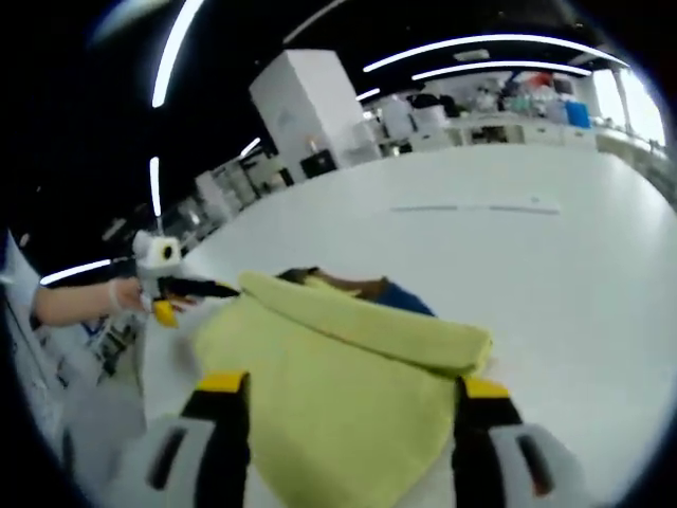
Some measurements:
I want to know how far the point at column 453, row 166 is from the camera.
Approx. 50.8 cm
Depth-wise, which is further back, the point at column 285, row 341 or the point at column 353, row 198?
The point at column 353, row 198
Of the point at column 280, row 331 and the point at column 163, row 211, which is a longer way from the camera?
The point at column 163, row 211
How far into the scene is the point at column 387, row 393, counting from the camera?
Approx. 13.1 cm
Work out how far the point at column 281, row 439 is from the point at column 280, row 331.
Approx. 12.5 cm
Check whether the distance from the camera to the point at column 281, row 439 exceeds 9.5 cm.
Yes
